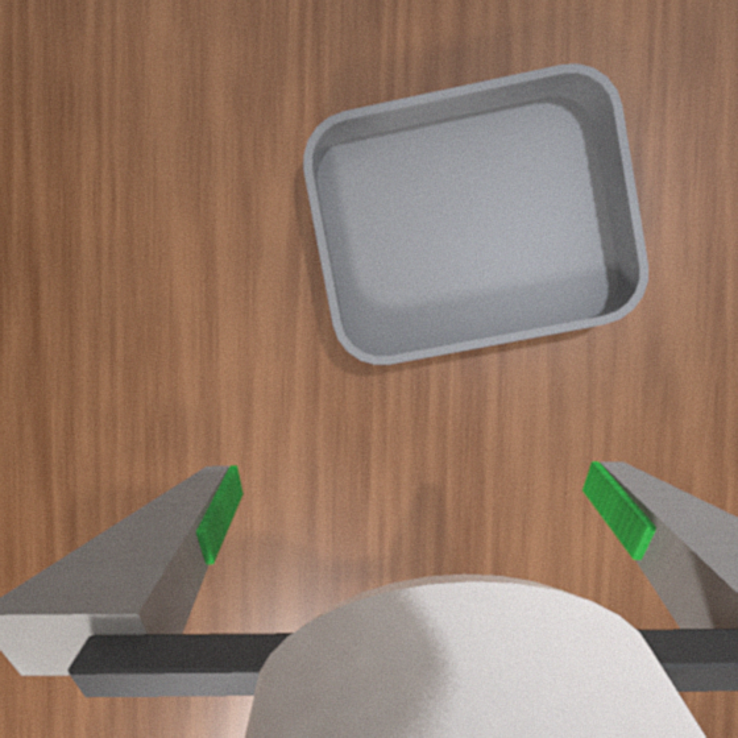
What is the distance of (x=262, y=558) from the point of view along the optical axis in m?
0.193

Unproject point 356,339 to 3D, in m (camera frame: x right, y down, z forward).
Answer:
(-0.007, -0.015, 0.185)

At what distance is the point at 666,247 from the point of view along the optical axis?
0.181m

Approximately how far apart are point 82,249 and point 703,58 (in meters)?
0.336

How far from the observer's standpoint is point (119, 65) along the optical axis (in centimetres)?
18.7

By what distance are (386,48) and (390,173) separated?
0.065m

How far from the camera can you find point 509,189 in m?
0.180

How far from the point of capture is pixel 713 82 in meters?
0.178

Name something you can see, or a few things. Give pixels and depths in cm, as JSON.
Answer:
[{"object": "tray", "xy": [477, 215], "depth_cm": 18.1}]

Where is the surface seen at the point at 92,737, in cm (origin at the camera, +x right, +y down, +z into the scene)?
(-15.6, 20.9, 20.0)

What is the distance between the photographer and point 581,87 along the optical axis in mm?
169

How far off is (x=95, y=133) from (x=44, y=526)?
0.710 feet

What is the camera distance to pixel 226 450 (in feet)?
0.630

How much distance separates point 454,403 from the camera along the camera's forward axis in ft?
0.614

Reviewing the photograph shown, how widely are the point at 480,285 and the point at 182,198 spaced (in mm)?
164
